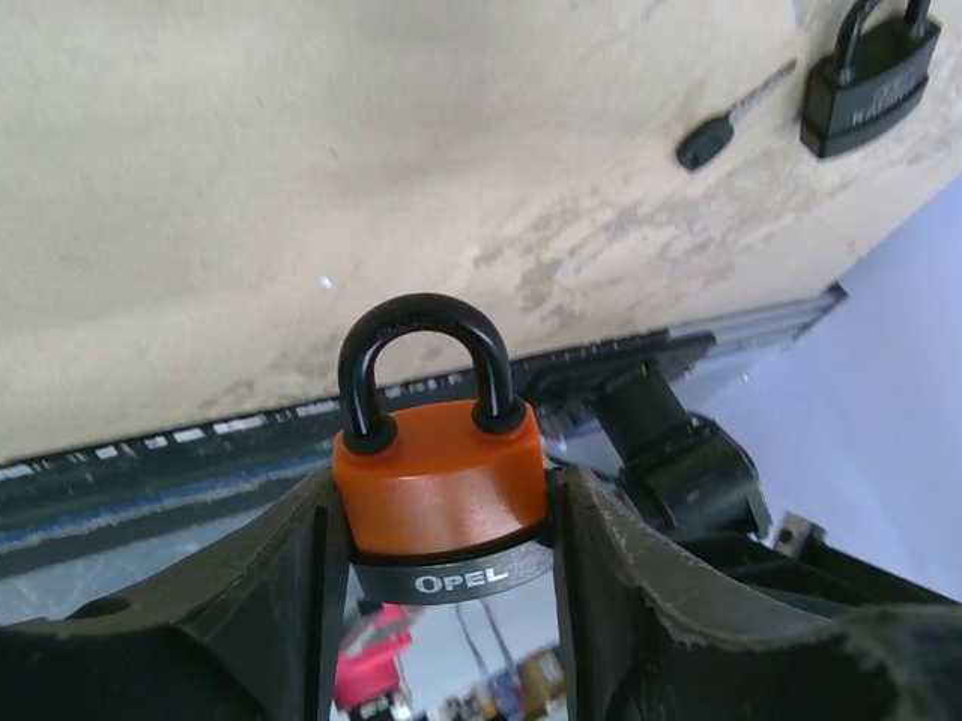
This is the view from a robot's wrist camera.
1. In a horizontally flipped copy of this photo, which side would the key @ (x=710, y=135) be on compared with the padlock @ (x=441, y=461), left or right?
left
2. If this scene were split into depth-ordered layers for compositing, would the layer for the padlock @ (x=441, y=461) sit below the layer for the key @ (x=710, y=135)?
no
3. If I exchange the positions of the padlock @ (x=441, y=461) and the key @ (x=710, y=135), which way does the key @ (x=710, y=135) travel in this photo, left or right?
left
